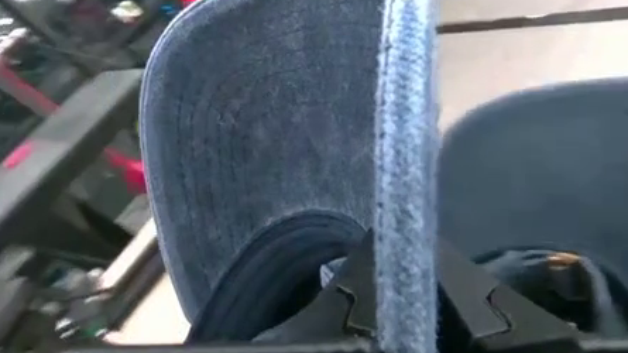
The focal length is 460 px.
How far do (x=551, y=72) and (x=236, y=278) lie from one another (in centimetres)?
178.9

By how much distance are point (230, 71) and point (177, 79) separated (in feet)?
0.065

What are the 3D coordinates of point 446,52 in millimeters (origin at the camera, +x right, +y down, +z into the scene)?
(663, -615, 2213)

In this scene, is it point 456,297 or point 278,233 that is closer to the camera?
point 456,297

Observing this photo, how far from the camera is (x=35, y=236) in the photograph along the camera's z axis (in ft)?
3.245

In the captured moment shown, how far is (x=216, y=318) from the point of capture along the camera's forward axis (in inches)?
6.19

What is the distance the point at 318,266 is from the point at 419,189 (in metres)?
0.096

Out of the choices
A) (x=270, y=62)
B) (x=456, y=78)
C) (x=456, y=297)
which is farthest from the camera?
(x=456, y=78)

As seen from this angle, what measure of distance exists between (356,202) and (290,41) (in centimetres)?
5.3

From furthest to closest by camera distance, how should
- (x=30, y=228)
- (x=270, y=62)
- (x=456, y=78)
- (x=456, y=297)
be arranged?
(x=456, y=78) → (x=30, y=228) → (x=270, y=62) → (x=456, y=297)

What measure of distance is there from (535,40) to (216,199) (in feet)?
6.559

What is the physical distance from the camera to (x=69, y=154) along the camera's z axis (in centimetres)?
98.4

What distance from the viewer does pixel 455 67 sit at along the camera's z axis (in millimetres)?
2077

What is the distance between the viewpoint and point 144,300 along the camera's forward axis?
65.4 cm

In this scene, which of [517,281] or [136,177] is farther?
[136,177]

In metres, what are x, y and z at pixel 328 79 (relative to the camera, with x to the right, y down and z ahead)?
(0.005, -0.029, 0.135)

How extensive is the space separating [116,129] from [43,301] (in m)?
0.468

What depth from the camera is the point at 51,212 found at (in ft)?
3.266

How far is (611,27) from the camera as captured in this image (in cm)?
156.9

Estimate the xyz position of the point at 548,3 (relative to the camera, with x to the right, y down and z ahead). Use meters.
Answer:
(1.045, -0.773, 1.924)

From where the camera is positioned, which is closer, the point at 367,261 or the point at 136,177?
the point at 367,261

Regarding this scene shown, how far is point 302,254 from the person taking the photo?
0.156 metres

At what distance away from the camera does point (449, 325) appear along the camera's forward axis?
68 millimetres
